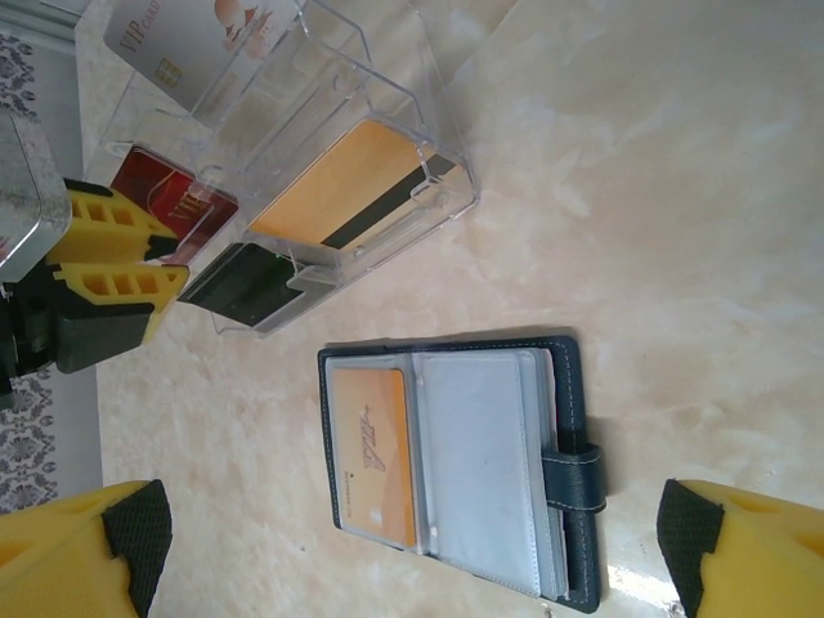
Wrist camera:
Prompt: To centre the red card at <152, 180> in a zoomed-in view, which direction should the view window pan, left or right?
Response: left

Prompt: To decrease the gap between the red card at <152, 180> and the orange-gold card at <374, 464> by moving only the red card at <152, 180>, do I sweep it right or left in the image?
Response: right

